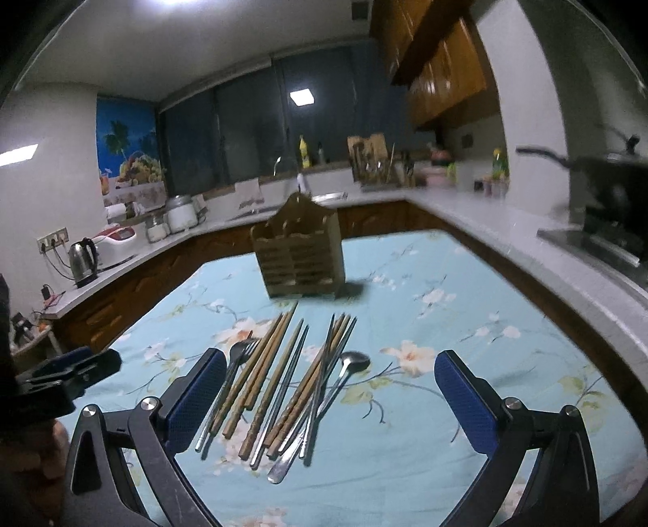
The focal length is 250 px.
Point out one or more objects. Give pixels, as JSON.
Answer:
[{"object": "bright ceiling lamp", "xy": [182, 0]}, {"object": "wok", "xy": [603, 178]}]

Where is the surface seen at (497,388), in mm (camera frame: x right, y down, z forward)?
(165, 108, 184)

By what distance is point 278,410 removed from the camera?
22.1cm

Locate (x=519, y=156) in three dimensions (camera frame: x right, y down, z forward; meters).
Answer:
(0.666, -0.423, 0.600)

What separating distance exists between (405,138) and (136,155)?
7.947ft

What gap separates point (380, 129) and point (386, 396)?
2090 mm

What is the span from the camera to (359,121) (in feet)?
5.820

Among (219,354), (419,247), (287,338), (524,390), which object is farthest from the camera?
(419,247)

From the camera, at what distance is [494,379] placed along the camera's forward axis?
0.196m

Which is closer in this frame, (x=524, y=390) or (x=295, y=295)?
(x=524, y=390)

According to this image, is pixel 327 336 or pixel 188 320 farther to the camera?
pixel 188 320

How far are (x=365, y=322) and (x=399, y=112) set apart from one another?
2.066m

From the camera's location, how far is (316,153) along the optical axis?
1836mm

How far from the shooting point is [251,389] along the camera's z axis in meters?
0.249

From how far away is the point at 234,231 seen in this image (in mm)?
1500

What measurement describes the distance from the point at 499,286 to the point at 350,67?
2228 millimetres

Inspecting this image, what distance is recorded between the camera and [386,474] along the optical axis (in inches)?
5.59

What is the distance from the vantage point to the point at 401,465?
146 mm
